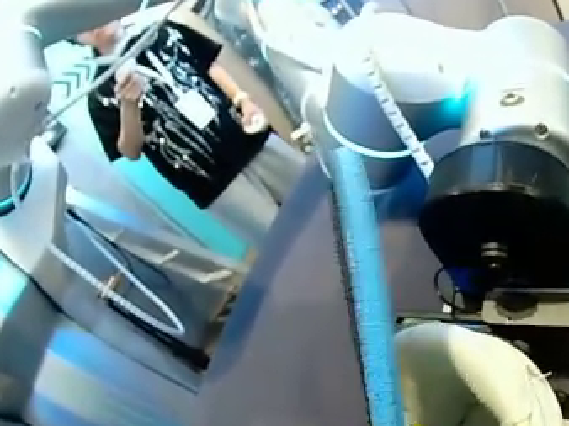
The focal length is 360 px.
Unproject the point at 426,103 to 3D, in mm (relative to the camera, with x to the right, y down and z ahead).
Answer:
(99, -86, 243)

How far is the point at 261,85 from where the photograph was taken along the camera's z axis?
2578 millimetres

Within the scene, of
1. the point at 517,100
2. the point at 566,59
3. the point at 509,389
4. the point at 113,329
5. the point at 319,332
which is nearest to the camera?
the point at 509,389

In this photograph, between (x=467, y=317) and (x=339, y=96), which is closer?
(x=467, y=317)

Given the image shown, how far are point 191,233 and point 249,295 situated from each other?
6.134 ft

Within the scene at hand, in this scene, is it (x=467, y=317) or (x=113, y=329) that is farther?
(x=113, y=329)

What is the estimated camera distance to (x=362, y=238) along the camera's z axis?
3.26 inches

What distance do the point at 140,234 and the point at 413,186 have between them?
1655 millimetres

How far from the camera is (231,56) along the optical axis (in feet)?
7.991

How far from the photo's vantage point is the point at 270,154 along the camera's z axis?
51.94 inches

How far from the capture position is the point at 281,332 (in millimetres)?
356

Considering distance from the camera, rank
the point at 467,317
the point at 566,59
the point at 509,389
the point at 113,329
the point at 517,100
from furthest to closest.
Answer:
the point at 113,329, the point at 566,59, the point at 517,100, the point at 467,317, the point at 509,389

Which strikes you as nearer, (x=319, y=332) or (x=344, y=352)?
(x=344, y=352)

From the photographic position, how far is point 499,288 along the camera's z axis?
5.62 inches

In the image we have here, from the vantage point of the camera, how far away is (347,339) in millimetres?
282

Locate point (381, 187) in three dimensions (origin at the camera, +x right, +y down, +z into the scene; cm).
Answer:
(9.4, -2.6, 34.3)

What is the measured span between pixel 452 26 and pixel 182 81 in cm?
133.7

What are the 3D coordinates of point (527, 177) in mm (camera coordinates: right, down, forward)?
(83, -17, 104)

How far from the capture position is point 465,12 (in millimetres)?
1438

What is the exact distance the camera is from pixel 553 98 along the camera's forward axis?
169 millimetres

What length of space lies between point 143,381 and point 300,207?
0.476m

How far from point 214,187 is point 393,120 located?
111.5 cm

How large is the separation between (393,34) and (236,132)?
3.645ft
